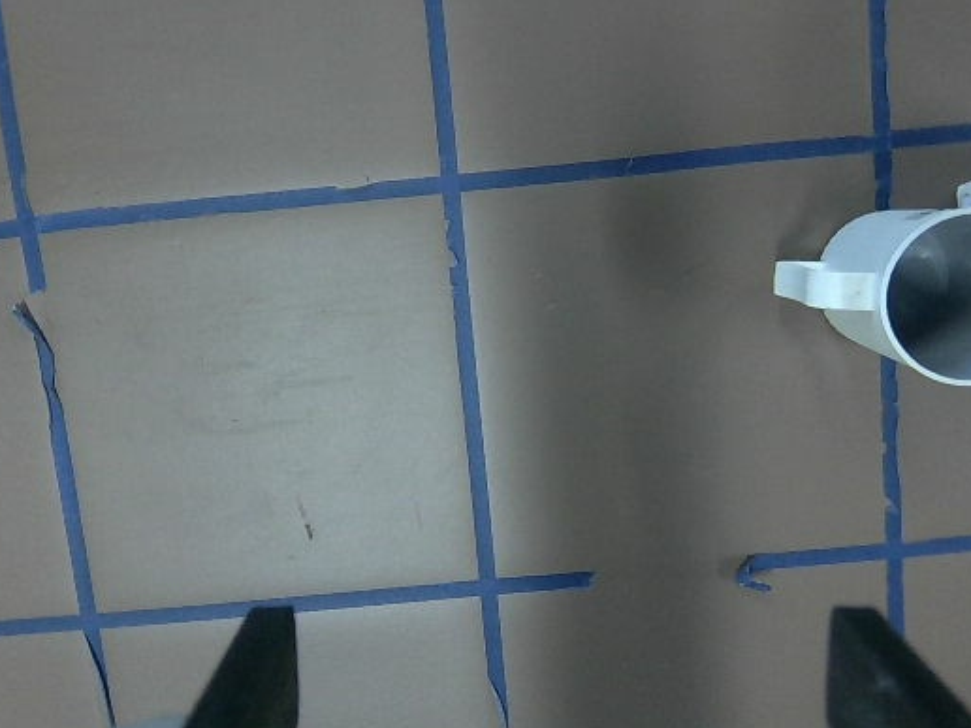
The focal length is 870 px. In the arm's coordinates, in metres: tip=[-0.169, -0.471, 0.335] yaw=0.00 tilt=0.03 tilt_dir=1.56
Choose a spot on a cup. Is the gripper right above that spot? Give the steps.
Cup: pixel (955, 292)
Where the gripper would land: (515, 364)
Gap right in the image ≈ 0.242 m
Gap up in the image ≈ 0.038 m
Image right, in the arm's axes = (cos(yaw), sin(yaw)) = (cos(0.00), sin(0.00)) = (1.000, 0.000)
Image up, in the arm's axes = (-sin(yaw), cos(yaw)) = (0.000, 1.000)
Move = gap right × image right + gap up × image up = 0.242 × (1.000, 0.000) + 0.038 × (0.000, 1.000) = (0.242, 0.038) m
Target = tip + move = (-0.169, -0.471) + (0.242, 0.038) = (0.073, -0.433) m
Distance to move = √(0.242² + 0.038²) = 0.245 m
Lined up (within 0.02 m)? 0.245 ≥ 0.02, so no
